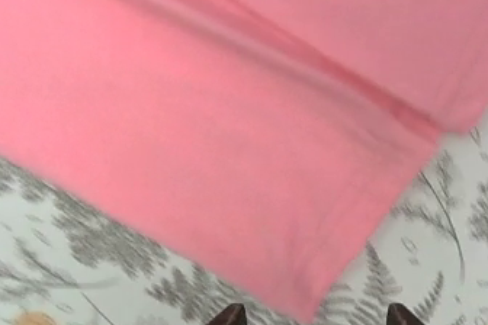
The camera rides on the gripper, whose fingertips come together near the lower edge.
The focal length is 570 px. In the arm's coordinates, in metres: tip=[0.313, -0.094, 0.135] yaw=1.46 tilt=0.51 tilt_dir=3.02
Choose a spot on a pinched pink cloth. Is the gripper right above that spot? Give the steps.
Pinched pink cloth: pixel (230, 66)
Going straight down, the gripper lands at: (317, 191)
Gap right in the picture ~ -0.036 m
Gap up in the picture ~ 0.055 m
Picture right, in the arm's axes = (cos(yaw), sin(yaw)) = (cos(1.46), sin(1.46)) = (0.111, 0.994)
Picture up, in the arm's axes = (-sin(yaw), cos(yaw)) = (-0.994, 0.111)
Move = gap right * picture right + gap up * picture up = -0.036 * (0.111, 0.994) + 0.055 * (-0.994, 0.111) = (-0.059, -0.030) m
Goal = tip + move = (0.313, -0.094) + (-0.059, -0.030) = (0.254, -0.124) m
Distance to move = sqrt((-0.059)**2 + (-0.030)**2) = 0.066 m
Lined up (within 0.02 m)? 0.066 >= 0.02, so no
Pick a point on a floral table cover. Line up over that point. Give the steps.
Floral table cover: pixel (7, 301)
Going straight down, the gripper lands at: (317, 191)
Gap right in the picture ~ -0.157 m
Gap up in the picture ~ -0.058 m
Picture right, in the arm's axes = (cos(yaw), sin(yaw)) = (cos(1.46), sin(1.46)) = (0.111, 0.994)
Picture up, in the arm's axes = (-sin(yaw), cos(yaw)) = (-0.994, 0.111)
Move = gap right * picture right + gap up * picture up = -0.157 * (0.111, 0.994) + (-0.058) * (-0.994, 0.111) = (0.040, -0.162) m
Goal = tip + move = (0.313, -0.094) + (0.040, -0.162) = (0.353, -0.256) m
Distance to move = sqrt(0.040**2 + (-0.162)**2) = 0.167 m
Lined up to begin with (within 0.02 m)? 0.167 >= 0.02, so no
